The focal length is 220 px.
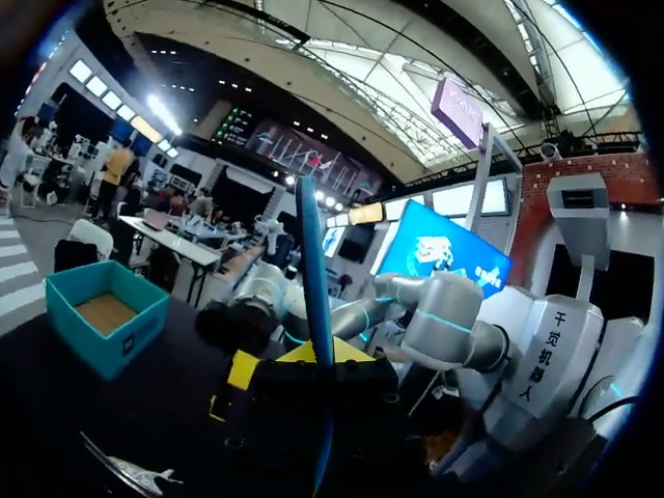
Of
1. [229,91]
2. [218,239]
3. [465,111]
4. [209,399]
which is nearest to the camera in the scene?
[209,399]

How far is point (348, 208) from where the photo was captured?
6.13 m

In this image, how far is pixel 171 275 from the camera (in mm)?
2171

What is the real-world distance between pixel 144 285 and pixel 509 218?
3198 millimetres

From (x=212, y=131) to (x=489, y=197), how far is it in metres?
6.75

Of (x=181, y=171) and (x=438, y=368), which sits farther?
(x=181, y=171)

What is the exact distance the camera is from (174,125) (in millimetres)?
4131

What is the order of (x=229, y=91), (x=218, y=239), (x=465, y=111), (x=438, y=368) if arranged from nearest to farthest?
1. (x=438, y=368)
2. (x=465, y=111)
3. (x=218, y=239)
4. (x=229, y=91)

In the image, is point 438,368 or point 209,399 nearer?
point 438,368

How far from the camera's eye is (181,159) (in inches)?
190.08

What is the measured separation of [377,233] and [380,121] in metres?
3.09

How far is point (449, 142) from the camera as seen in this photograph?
4.12 metres

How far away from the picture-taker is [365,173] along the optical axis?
20.118 ft

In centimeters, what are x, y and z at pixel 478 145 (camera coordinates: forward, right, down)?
(159.1, 146.1, -106.5)

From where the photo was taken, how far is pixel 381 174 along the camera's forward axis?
6178 mm

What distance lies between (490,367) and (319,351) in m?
0.56

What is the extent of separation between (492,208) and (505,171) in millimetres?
934

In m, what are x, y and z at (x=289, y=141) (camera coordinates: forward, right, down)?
(5.608, -1.136, -3.214)

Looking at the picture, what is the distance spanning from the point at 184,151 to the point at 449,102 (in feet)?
21.28

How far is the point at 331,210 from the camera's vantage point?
6.08 metres

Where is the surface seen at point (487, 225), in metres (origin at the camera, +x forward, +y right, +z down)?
(2.345, 2.079, -0.379)

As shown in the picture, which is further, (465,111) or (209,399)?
(465,111)

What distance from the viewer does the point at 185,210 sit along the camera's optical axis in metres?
2.90
